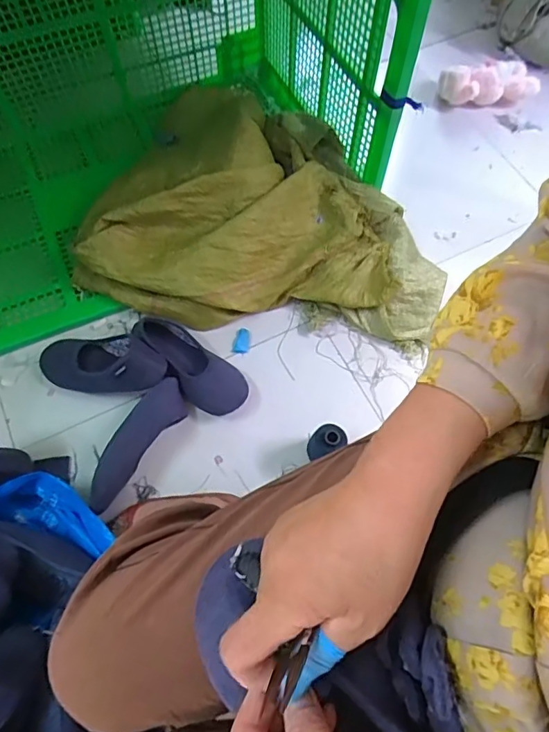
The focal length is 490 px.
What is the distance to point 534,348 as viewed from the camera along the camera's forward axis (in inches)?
10.80

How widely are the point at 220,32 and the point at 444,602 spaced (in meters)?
1.276

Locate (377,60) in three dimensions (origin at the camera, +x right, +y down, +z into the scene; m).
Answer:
(0.176, -0.522, 0.837)

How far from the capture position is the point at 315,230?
98.2 centimetres

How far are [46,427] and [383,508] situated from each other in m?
0.786

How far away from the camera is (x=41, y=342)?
96.9 centimetres

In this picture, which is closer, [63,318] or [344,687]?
[344,687]

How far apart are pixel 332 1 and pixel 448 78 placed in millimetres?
446

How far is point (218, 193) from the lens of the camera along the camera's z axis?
0.905 m

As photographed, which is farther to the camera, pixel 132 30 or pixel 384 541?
pixel 132 30

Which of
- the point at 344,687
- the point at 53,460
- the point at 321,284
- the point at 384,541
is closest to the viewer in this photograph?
the point at 384,541

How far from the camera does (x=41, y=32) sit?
3.284 feet

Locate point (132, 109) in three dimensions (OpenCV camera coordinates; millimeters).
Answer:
(-349, -630, 1201)

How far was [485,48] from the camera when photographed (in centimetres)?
128.8

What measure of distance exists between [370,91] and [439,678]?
909 mm

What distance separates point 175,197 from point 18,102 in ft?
1.643

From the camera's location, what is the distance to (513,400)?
0.905ft

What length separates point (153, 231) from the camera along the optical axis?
3.063 ft

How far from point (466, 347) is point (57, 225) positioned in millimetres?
1020

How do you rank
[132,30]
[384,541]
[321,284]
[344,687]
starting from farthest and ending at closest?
[132,30]
[321,284]
[344,687]
[384,541]

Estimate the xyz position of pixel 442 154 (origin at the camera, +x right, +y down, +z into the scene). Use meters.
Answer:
(0.395, -0.498, 1.151)

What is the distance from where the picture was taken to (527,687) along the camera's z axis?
0.250m

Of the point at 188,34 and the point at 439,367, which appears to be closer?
the point at 439,367
